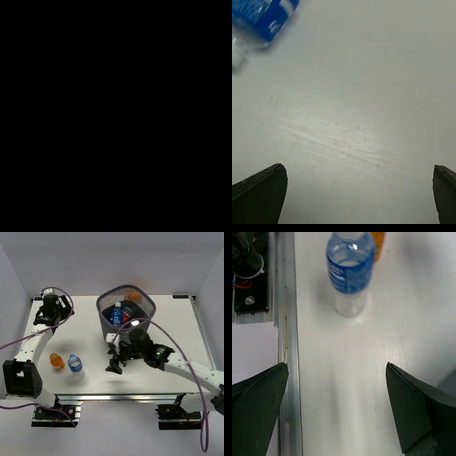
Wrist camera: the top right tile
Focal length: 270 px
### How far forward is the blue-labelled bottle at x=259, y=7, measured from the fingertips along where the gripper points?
0.203 m

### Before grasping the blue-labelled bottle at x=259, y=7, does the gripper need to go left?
Yep

